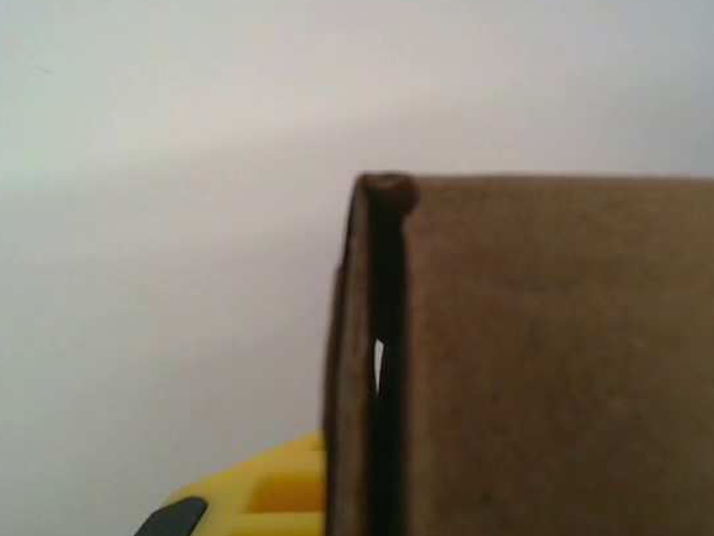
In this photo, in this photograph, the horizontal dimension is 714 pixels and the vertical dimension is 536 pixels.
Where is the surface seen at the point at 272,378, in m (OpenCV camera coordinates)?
(-0.026, 0.034, 0.161)

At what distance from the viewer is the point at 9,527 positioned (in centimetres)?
13.8

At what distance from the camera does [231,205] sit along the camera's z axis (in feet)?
0.64

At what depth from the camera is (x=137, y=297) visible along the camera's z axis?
6.88 inches

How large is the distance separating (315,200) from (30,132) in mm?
126

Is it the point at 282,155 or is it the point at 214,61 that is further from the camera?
the point at 214,61

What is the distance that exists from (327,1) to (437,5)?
0.06 metres

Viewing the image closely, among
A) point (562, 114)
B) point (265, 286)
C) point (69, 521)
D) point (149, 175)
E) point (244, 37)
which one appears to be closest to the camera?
point (69, 521)

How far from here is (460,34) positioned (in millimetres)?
257

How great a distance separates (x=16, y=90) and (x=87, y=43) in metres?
0.04

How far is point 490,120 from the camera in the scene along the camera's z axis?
0.733 feet

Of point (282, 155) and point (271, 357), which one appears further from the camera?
point (282, 155)

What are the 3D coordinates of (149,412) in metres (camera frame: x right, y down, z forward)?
(-0.062, 0.043, 0.155)

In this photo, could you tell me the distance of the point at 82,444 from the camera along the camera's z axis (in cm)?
15.0

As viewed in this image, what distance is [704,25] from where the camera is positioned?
0.873 ft

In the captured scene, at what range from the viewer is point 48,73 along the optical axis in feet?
0.77

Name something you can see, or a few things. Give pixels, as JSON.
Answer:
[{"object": "folded cardboard", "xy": [586, 371]}]

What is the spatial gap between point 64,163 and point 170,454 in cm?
12.8
